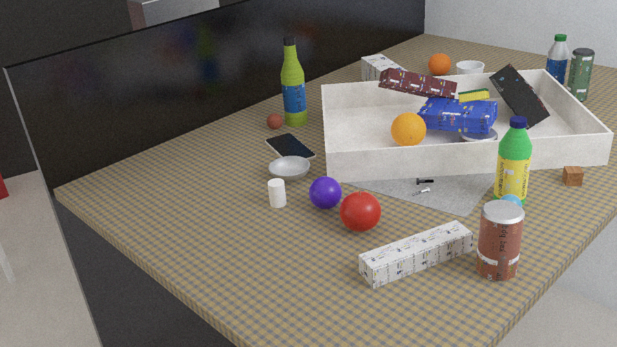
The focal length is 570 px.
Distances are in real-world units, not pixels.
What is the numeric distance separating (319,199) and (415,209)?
192 mm

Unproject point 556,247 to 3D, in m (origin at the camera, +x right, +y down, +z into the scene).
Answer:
(0.434, 0.129, 1.001)

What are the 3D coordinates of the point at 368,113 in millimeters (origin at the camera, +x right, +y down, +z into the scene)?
(160, -160, 1542)

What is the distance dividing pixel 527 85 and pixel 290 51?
57.6 cm

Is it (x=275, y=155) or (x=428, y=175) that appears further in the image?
(x=275, y=155)

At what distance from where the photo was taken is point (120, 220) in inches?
46.46

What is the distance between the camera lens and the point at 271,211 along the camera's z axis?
116.7cm

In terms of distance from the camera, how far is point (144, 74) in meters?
1.391

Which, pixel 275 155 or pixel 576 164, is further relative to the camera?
pixel 275 155

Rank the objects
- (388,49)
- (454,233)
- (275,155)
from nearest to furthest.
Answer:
(454,233) → (275,155) → (388,49)

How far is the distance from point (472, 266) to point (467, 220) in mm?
136

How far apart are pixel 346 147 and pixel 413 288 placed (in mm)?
516

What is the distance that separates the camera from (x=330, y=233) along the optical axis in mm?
1088

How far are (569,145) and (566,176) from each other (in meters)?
0.079

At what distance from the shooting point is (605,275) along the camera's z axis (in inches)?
79.08

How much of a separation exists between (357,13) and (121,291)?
111.3 centimetres

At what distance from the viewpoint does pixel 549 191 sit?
1.158 meters

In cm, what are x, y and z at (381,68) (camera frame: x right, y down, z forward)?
(21.1, -30.2, 164.7)

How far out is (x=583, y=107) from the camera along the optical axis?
4.303ft

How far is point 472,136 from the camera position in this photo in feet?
4.282

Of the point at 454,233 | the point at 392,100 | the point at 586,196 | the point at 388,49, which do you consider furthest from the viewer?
the point at 388,49

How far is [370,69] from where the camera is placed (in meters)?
1.694

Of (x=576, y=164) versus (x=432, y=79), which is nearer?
(x=576, y=164)
